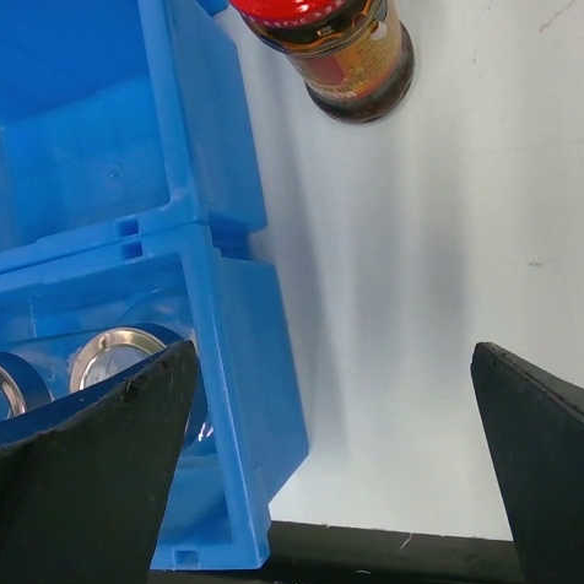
remaining fingertip advance to the red-lidded jar at pixel (349, 48) = 13 centimeters.
remaining fingertip advance to the blue bin at pixel (95, 129) = 24 centimeters.
L/R of the blue bin at pixel (95, 129) w.r.t. gripper = Left.
